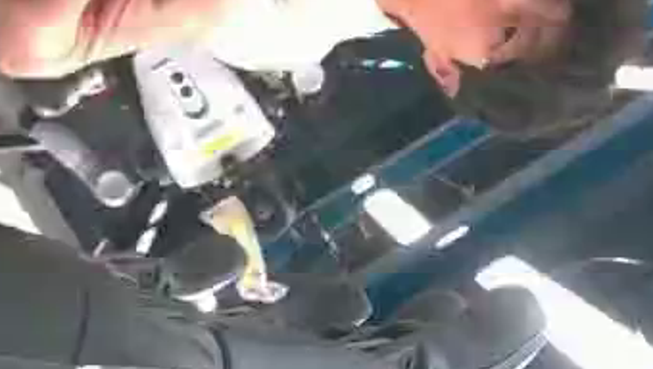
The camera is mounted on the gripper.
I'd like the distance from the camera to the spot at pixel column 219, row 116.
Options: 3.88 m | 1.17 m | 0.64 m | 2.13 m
2.13 m
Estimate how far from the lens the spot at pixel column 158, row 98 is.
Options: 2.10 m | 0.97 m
2.10 m
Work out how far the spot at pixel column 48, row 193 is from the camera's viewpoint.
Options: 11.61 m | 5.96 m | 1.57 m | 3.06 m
5.96 m
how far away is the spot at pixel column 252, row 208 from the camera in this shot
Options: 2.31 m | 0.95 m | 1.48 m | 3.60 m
2.31 m
